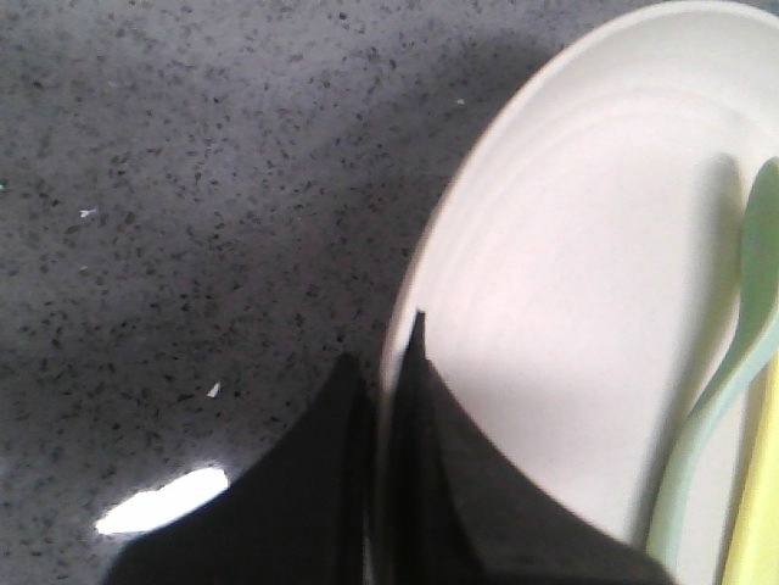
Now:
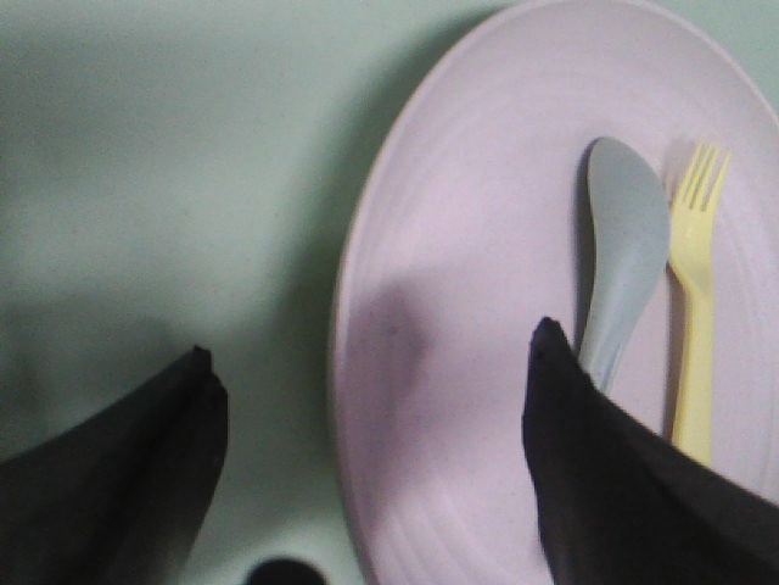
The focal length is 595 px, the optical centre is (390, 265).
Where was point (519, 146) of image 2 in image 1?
out of view
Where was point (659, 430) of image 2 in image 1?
out of view
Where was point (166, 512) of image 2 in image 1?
on the gripper
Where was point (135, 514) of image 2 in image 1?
on the gripper
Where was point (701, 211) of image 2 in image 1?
out of view
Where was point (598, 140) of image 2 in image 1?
out of view
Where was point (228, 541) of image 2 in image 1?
out of view
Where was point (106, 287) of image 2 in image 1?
out of view
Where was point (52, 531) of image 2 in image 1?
on the gripper
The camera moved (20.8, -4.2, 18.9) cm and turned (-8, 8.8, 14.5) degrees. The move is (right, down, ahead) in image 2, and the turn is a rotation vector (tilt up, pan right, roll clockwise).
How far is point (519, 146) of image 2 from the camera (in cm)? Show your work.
Same point in image 1: out of view, so can't triangulate
Estimated depth ≈ 18.6 cm
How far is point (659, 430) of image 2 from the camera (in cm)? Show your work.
Same point in image 1: out of view, so can't triangulate
Estimated depth ≈ 21.4 cm
